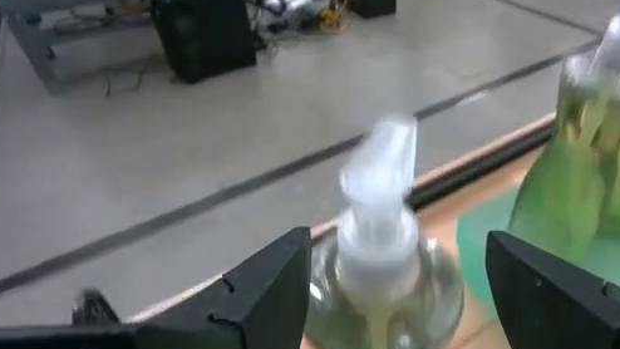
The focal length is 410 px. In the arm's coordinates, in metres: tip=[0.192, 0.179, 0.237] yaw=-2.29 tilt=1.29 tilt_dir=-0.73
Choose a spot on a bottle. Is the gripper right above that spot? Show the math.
Bottle: pixel (382, 310)
Going straight down, the gripper lands at: (398, 301)
Gap right in the picture: about -0.005 m
Gap up in the picture: about 0.000 m
Picture right, in the arm's axes = (cos(yaw), sin(yaw)) = (cos(-2.29), sin(-2.29)) = (-0.659, -0.752)
Picture up, in the arm's axes = (-sin(yaw), cos(yaw)) = (0.752, -0.659)
Move = gap right * picture right + gap up * picture up = -0.005 * (-0.659, -0.752) + 0.000 * (0.752, -0.659) = (0.003, 0.004) m
New position = tip + move = (0.192, 0.179) + (0.003, 0.004) = (0.195, 0.183) m
Distance to move = sqrt(0.003^2 + 0.004^2) = 0.005 m
Lined up (within 0.02 m)? 0.005 < 0.02, so yes
